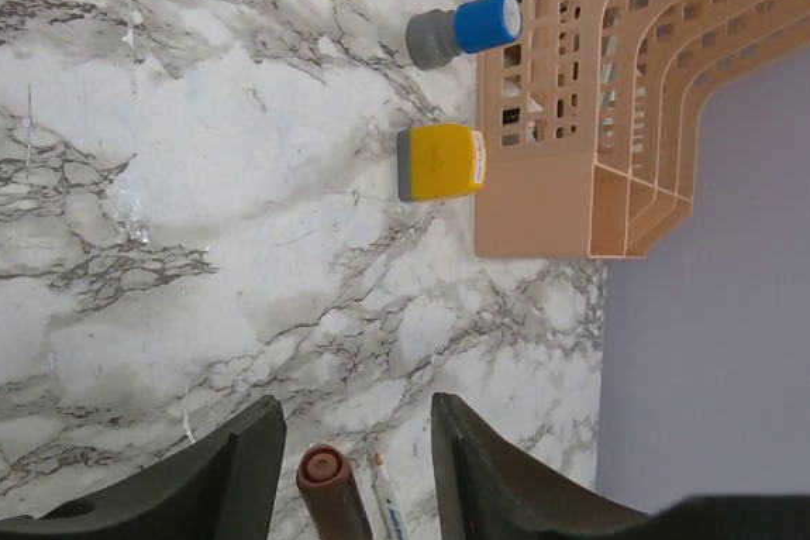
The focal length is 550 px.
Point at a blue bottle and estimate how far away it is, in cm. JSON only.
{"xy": [469, 26], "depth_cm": 31.7}
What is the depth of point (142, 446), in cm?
23.0
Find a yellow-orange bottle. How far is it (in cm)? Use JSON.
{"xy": [441, 161], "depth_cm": 32.5}
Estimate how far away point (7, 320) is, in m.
0.19
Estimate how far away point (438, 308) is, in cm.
39.3
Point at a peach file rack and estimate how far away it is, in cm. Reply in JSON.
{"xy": [589, 147], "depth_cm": 36.0}
